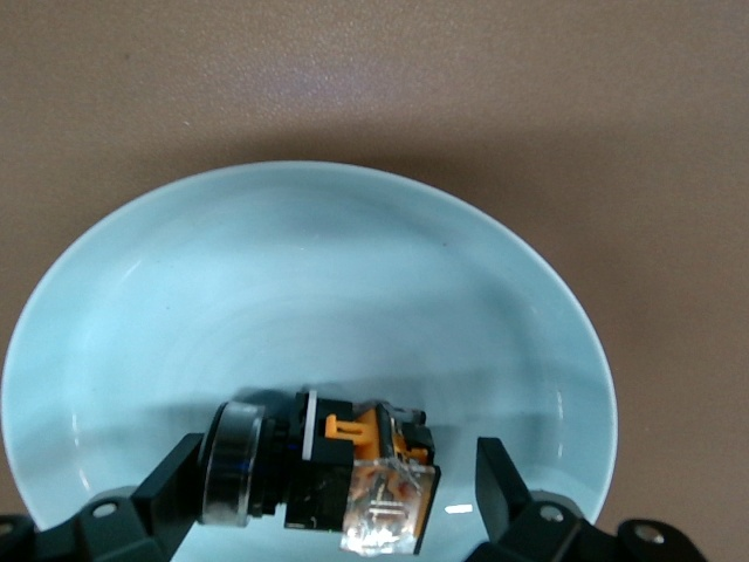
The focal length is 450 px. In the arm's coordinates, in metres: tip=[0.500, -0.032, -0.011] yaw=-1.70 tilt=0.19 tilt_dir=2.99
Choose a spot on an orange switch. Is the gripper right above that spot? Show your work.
Orange switch: pixel (350, 456)
Spot straight below the gripper: (347, 448)
Gap right in the picture ≈ 0.003 m
Gap up in the picture ≈ 0.022 m
Picture right, in the arm's axes = (cos(yaw), sin(yaw)) = (cos(-1.70), sin(-1.70)) = (-0.129, -0.992)
Picture up, in the arm's axes = (-sin(yaw), cos(yaw)) = (0.992, -0.129)
Move = gap right × picture right + gap up × picture up = 0.003 × (-0.129, -0.992) + 0.022 × (0.992, -0.129) = (0.021, -0.006) m
New position = tip + move = (0.500, -0.032) + (0.021, -0.006) = (0.521, -0.038) m
Length of the move = √(0.021² + (-0.006)²) = 0.022 m
Lined up (within 0.02 m)? 0.022 ≥ 0.02, so no
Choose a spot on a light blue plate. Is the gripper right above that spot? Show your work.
Light blue plate: pixel (317, 294)
Spot straight below the gripper: (347, 448)
Gap right in the picture ≈ -0.007 m
Gap up in the picture ≈ 0.062 m
Picture right, in the arm's axes = (cos(yaw), sin(yaw)) = (cos(-1.70), sin(-1.70)) = (-0.129, -0.992)
Picture up, in the arm's axes = (-sin(yaw), cos(yaw)) = (0.992, -0.129)
Move = gap right × picture right + gap up × picture up = -0.007 × (-0.129, -0.992) + 0.062 × (0.992, -0.129) = (0.062, -0.001) m
New position = tip + move = (0.500, -0.032) + (0.062, -0.001) = (0.562, -0.033) m
Length of the move = √(0.062² + (-0.001)²) = 0.062 m
Lined up (within 0.02 m)? 0.062 ≥ 0.02, so no
